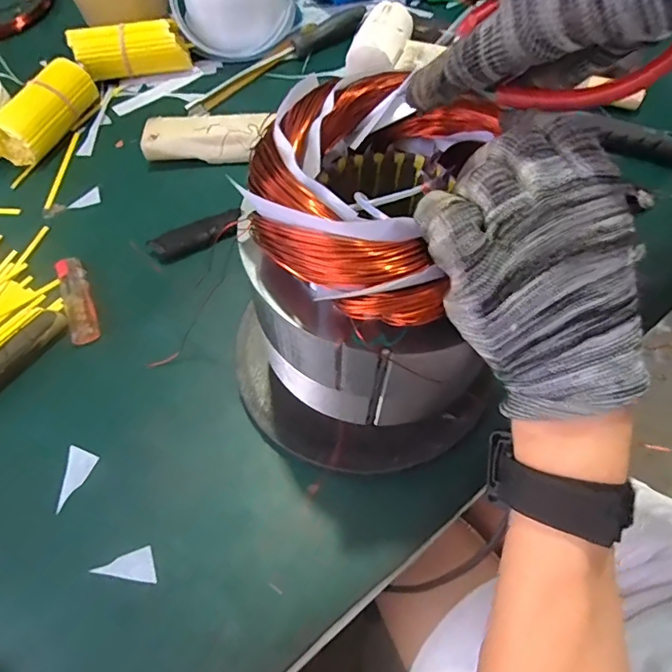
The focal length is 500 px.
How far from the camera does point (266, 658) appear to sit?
0.301 metres

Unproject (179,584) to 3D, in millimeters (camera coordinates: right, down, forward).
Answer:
(-101, 160, 322)

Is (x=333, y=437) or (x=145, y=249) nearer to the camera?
(x=333, y=437)

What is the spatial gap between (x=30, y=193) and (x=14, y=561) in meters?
0.348

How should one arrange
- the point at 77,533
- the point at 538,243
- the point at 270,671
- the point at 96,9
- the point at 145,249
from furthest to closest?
the point at 96,9, the point at 145,249, the point at 77,533, the point at 270,671, the point at 538,243

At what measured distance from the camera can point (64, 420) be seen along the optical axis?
0.378 metres

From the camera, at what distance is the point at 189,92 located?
560 mm

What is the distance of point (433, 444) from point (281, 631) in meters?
0.149

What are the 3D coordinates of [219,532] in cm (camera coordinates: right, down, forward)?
(-7.7, 13.0, 33.2)

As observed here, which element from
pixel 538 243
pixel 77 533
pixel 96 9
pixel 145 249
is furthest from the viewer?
pixel 96 9

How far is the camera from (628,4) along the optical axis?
0.520 ft

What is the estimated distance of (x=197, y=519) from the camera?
0.337 meters

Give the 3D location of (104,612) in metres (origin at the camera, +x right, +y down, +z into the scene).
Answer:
(-0.147, 0.176, 0.316)

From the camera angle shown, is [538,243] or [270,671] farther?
[270,671]

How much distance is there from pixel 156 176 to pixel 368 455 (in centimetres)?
34.7

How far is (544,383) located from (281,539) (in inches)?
7.84

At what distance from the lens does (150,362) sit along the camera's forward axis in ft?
1.300

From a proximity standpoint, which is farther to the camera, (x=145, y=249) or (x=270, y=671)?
(x=145, y=249)

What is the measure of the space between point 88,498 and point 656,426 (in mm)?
1088

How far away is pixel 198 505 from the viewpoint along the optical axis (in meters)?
0.341

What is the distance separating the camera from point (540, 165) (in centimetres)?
19.4

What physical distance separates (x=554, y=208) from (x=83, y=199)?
45.5cm

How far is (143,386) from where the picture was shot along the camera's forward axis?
38.7cm
